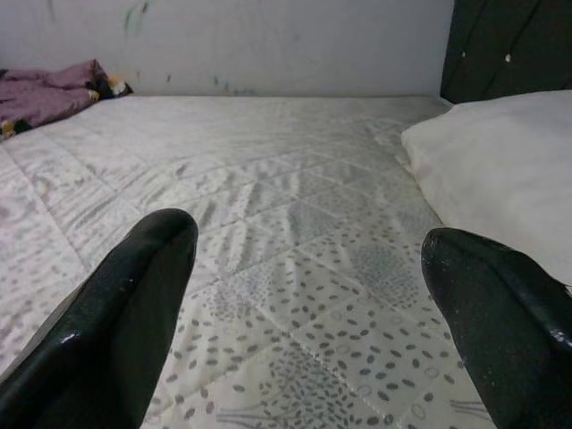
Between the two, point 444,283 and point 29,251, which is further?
point 29,251

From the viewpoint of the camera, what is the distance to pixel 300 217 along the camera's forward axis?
1.642ft

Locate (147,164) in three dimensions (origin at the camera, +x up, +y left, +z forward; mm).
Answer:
(95, 271, 697)

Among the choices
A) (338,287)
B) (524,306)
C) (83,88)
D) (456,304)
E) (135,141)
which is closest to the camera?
(524,306)

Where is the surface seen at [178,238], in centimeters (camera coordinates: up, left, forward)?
(-0.6, 2.7, 8.8)

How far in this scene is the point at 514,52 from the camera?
0.87 meters

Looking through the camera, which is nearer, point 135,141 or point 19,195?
point 19,195

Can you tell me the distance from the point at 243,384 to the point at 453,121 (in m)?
0.47

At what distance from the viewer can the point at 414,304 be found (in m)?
0.34

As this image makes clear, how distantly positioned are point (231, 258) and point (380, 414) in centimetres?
22.4

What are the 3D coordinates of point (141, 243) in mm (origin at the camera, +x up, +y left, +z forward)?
(-6, 31, 77)

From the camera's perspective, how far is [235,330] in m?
0.31

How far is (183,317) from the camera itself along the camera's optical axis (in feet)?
1.06

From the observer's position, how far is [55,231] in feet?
1.54

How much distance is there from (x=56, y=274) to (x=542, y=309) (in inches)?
17.26

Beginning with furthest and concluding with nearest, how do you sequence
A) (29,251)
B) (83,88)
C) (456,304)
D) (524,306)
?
1. (83,88)
2. (29,251)
3. (456,304)
4. (524,306)

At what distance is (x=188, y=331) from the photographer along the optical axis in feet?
1.02

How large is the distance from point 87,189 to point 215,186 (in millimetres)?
210

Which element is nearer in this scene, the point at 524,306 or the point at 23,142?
the point at 524,306

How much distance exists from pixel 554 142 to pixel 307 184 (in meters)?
0.35

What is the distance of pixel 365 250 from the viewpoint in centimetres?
42.7

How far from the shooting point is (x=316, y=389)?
0.859 feet

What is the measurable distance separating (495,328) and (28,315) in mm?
389
